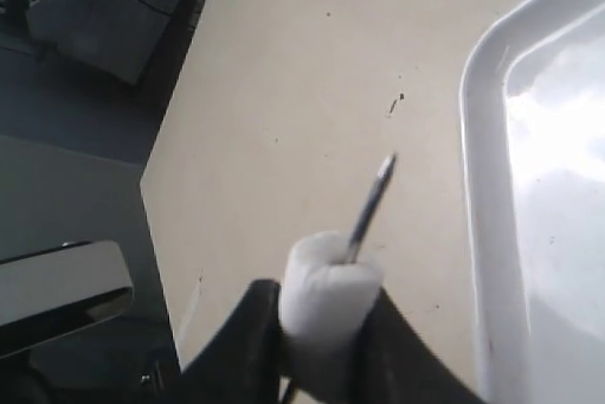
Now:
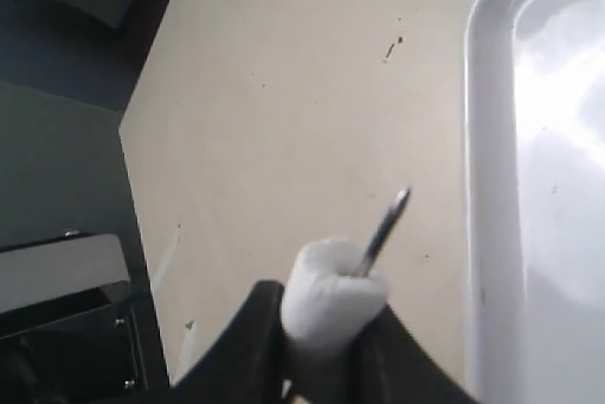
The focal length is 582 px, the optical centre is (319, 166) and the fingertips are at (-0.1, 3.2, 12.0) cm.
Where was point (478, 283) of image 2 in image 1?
[486, 335]
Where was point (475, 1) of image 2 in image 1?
[467, 61]
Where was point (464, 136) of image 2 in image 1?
[464, 190]
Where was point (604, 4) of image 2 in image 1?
[585, 62]
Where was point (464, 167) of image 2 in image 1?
[466, 220]
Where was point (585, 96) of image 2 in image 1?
[573, 148]
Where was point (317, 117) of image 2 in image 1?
[327, 171]
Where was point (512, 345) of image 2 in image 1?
[521, 392]
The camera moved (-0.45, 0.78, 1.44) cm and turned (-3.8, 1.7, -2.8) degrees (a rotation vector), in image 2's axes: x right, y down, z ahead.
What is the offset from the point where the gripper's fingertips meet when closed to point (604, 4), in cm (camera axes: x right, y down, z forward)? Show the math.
Same point in image 1: (585, 62)
Lens distortion: small
With the camera's turn undone = (585, 62) rotated by (3.8, -1.7, 2.8) degrees = (573, 36)
Parallax in y = 36 - 4 = 32 px
Pixels from centre = 36 - 166 = -130 px
Depth = (focal length · move down - pixels from centre · move ahead) / parallax = (582 · 0.78 - (-130) · 1.44) / 32 = (453.96 - (-187.2)) / 32 = 641.16 / 32 = 20.0 cm
Right of the camera = (x - centre x) · depth / focal length = (604 - 319) · 20.0 / 582 = 9.8 cm
Down from the camera = (y - centre y) · depth / focal length = (4 - 166) · 20.0 / 582 = -5.6 cm
Offset = (right, down, depth) - fingertips = (9.8, -5.6, 20.0) - (-0.1, 3.2, 12.0) = (9.9, -8.8, 8.0) cm
Would the fingertips close on that exact spot? no
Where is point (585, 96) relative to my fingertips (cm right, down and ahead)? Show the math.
Same point in image 1: (573, 148)
Lens distortion: small
With the camera's turn undone = (573, 148) rotated by (3.8, -1.7, 2.8) degrees = (555, 122)
Parallax in x = 555 - 585 = -30 px
Pixels from centre = 555 - 319 = 236 px
Depth = (focal length · move right - pixels from centre · move ahead) / parallax = (582 · (-0.45) - 236 · 1.44) / (-30) = (-261.9 - 339.84) / (-30) = -601.74 / (-30) = 20.1 cm
Right of the camera = (x - centre x) · depth / focal length = (585 - 319) · 20.1 / 582 = 9.2 cm
Down from the camera = (y - centre y) · depth / focal length = (96 - 166) · 20.1 / 582 = -2.4 cm
Offset = (right, down, depth) - fingertips = (9.2, -2.4, 20.1) - (-0.1, 3.2, 12.0) = (9.3, -5.6, 8.1) cm
Would the fingertips close on that exact spot? no
